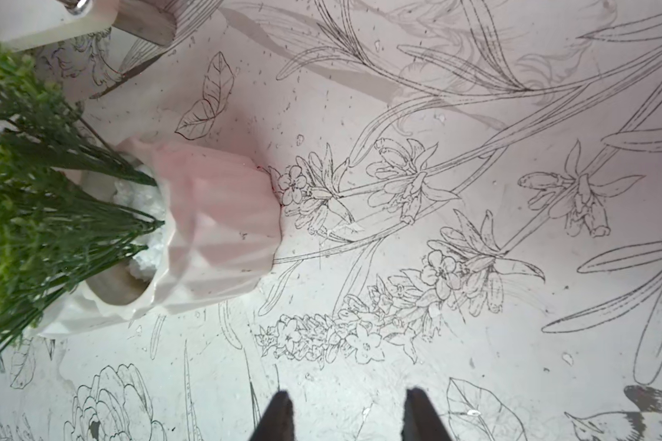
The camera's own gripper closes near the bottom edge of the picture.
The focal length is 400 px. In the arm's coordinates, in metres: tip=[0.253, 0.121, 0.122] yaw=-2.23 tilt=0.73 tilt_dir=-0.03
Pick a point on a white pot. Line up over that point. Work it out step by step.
White pot: at (217, 191)
Where the gripper would land: (458, 323)
Error right in the image ≈ -0.110 m
Error up in the image ≈ 0.060 m
Image right, in the arm's axes = (cos(yaw), sin(yaw)) = (cos(-2.23), sin(-2.23)) = (-0.612, -0.790)
Image up, in the arm's axes = (-sin(yaw), cos(yaw)) = (0.790, -0.612)
Move = error right · image right + error up · image up = -0.110 · (-0.612, -0.790) + 0.060 · (0.790, -0.612) = (0.115, 0.050) m
Target = tip + move = (0.253, 0.121) + (0.115, 0.050) = (0.368, 0.171) m
Length of the move = √(0.115² + 0.050²) = 0.125 m
Lined up already (within 0.02 m)? 0.125 ≥ 0.02, so no
